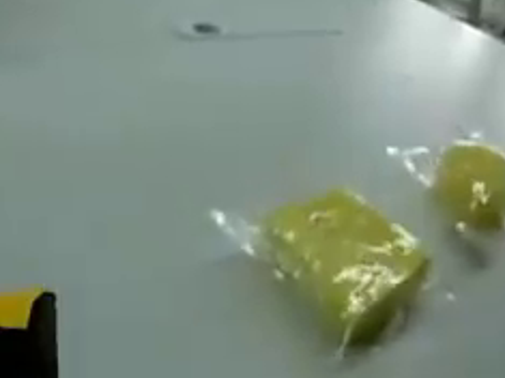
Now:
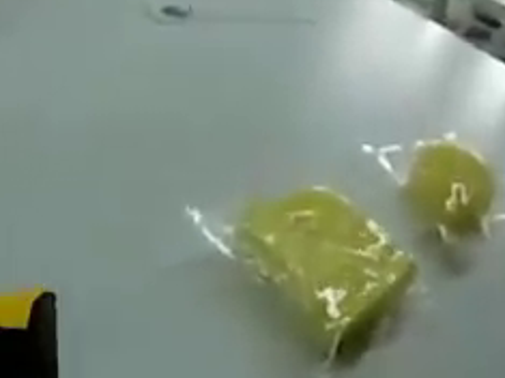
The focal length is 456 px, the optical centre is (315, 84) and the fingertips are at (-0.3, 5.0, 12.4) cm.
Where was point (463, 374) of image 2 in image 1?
[476, 366]
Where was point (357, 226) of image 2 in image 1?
[374, 224]
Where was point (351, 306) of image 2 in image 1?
[363, 300]
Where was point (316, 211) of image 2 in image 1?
[336, 211]
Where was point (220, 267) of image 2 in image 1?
[241, 266]
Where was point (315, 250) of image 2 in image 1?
[333, 247]
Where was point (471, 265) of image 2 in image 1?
[494, 259]
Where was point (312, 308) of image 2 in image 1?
[326, 302]
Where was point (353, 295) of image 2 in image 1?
[365, 290]
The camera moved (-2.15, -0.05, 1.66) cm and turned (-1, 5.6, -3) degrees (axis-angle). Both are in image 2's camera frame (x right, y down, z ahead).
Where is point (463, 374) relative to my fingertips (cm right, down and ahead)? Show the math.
In image 1: (476, 366)
Lens distortion: noticeable, but triangulation still works here
Corrected for the turn = (476, 366) rotated by (1, -5.6, 3) degrees = (412, 354)
Parallax in x = 412 - 463 = -51 px
Pixels from centre = 412 - 315 = 97 px
Depth = (focal length × move right - pixels from centre × move ahead) / parallax = (456 × (-2.15) - 97 × 1.66) / (-51) = (-980.4 - 161.02) / (-51) = -1141.42 / (-51) = 22.4 cm
Right of the camera ≈ 8.9 cm
Down from the camera ≈ 17.6 cm
Offset = (right, down, depth) - fingertips = (8.9, 17.6, 22.4) - (-0.3, 5.0, 12.4) = (9.2, 12.6, 10.0) cm
Between the fingers? no
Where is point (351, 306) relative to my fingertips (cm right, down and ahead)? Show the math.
In image 1: (363, 300)
Lens distortion: noticeable, but triangulation still works here
Corrected for the turn = (363, 300) rotated by (1, -5.6, 3) degrees = (307, 290)
Parallax in x = 307 - 351 = -44 px
Pixels from centre = 307 - 315 = -8 px
Depth = (focal length × move right - pixels from centre × move ahead) / parallax = (456 × (-2.15) - (-8) × 1.66) / (-44) = (-980.4 - (-13.28)) / (-44) = -967.12 / (-44) = 22.0 cm
Right of the camera ≈ 1.9 cm
Down from the camera ≈ 11.7 cm
Offset = (right, down, depth) - fingertips = (1.9, 11.7, 22.0) - (-0.3, 5.0, 12.4) = (2.2, 6.7, 9.6) cm
Between the fingers? no
